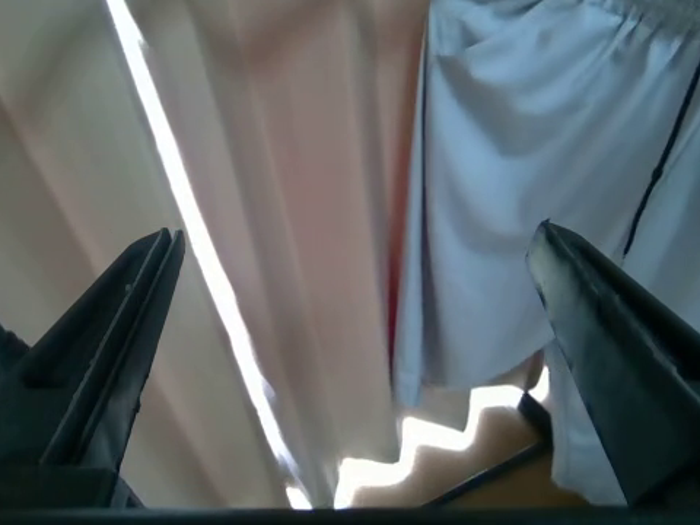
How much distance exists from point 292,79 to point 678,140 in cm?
37.2

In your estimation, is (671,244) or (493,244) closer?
(671,244)

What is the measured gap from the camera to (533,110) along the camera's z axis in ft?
1.66

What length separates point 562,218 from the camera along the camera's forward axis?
1.877ft

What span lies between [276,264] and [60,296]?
0.26m

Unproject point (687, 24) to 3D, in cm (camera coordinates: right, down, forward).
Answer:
(27.4, -19.4, 40.3)

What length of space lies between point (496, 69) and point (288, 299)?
388 millimetres

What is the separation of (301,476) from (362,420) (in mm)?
156

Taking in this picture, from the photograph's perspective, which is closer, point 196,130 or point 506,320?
point 196,130

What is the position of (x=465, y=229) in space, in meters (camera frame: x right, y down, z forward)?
(0.151, -0.044, 0.637)

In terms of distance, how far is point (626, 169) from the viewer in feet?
1.61

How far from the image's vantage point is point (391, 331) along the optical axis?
2.625 feet

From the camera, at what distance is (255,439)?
30.89 inches

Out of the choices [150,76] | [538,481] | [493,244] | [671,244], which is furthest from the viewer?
[538,481]

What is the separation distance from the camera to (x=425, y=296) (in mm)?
750

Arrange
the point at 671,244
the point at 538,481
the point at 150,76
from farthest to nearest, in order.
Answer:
the point at 538,481 > the point at 671,244 > the point at 150,76

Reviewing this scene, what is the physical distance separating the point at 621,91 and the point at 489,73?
0.12 m

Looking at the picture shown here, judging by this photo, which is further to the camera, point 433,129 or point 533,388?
point 533,388

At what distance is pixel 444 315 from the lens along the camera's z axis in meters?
0.74

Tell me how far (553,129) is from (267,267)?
1.180ft

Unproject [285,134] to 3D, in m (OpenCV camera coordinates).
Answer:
(-0.075, -0.148, 0.547)

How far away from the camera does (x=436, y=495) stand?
1.03m

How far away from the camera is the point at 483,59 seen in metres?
0.49
